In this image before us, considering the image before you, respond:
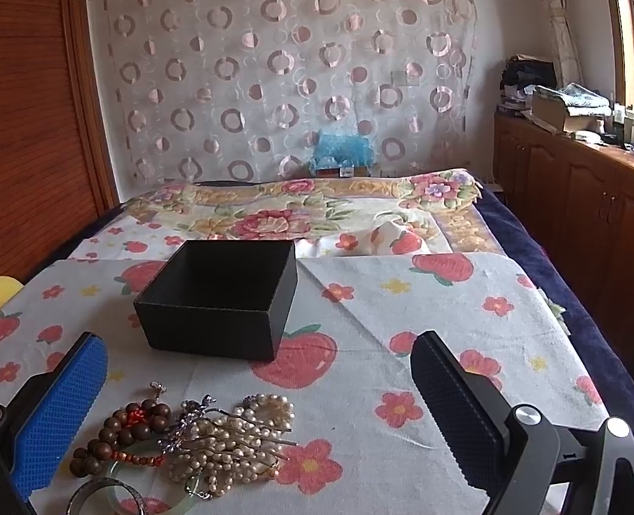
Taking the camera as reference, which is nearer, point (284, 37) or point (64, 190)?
point (64, 190)

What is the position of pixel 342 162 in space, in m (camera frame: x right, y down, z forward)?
(0.152, -0.541, 2.096)

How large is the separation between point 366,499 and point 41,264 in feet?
3.82

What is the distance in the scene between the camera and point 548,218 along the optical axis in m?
1.56

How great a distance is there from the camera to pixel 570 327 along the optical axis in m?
0.71

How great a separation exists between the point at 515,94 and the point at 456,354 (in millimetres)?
2073

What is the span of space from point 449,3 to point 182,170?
1968 millimetres

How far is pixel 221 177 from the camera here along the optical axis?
7.396 ft

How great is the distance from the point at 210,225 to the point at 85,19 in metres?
1.77

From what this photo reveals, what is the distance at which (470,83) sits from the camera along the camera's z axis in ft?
6.29

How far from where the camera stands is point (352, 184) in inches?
58.46

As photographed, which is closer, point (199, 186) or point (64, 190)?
point (64, 190)

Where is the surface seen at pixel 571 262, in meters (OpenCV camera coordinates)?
(1.144, 0.045, 1.379)

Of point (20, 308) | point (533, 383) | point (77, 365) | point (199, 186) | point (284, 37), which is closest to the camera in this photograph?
point (77, 365)

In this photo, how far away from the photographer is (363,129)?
2.11 metres

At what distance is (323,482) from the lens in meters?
0.21

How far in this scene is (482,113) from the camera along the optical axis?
78.74 inches
